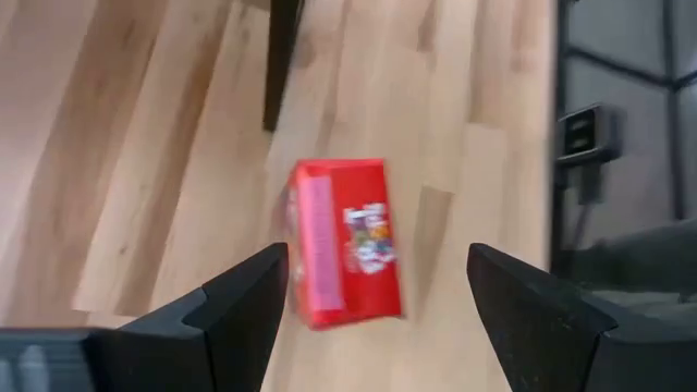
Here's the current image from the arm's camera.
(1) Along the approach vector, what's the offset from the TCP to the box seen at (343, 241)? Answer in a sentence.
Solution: The forward offset of the box seen at (343, 241) from the gripper's fingertips along the gripper's axis is 4.1 centimeters.
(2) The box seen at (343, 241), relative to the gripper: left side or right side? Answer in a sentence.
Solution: Relative to the gripper, the box seen at (343, 241) is on the left.
